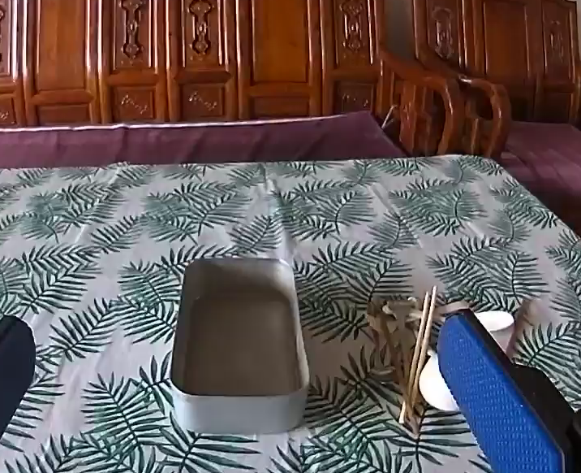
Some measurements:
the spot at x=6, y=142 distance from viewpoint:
50 inches
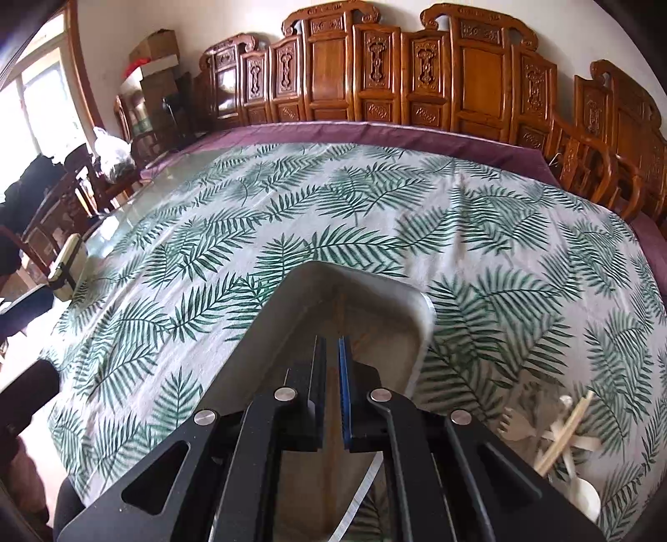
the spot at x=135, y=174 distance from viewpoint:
47 inches
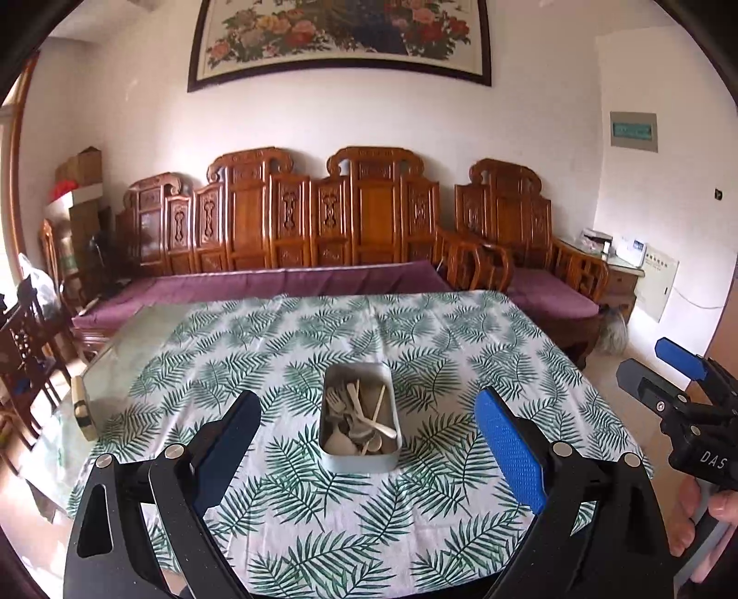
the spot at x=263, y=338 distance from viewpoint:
27 inches
